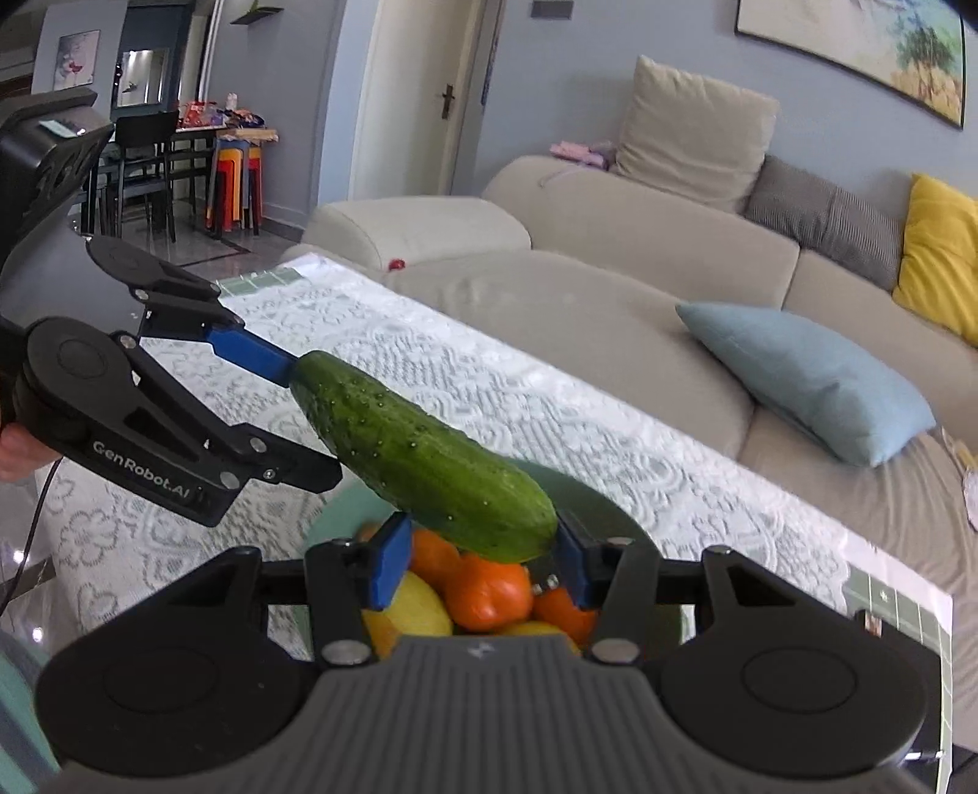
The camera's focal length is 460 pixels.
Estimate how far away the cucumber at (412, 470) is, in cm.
14.9
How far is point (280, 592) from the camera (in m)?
0.082
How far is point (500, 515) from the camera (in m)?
0.126
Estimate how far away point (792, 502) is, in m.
0.434
